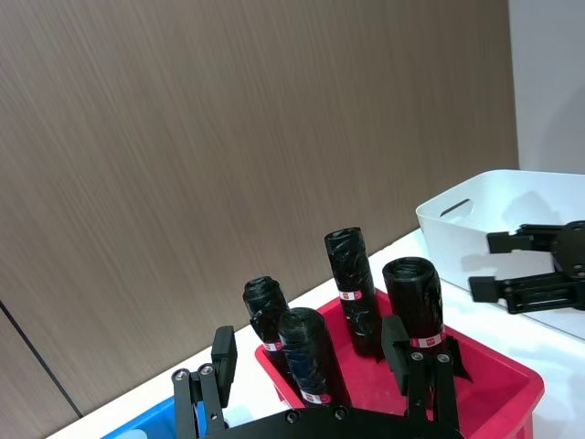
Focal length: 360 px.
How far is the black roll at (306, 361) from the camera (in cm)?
30.5
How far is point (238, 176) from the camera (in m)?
0.556
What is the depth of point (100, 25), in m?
0.439
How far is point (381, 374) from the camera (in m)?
0.427
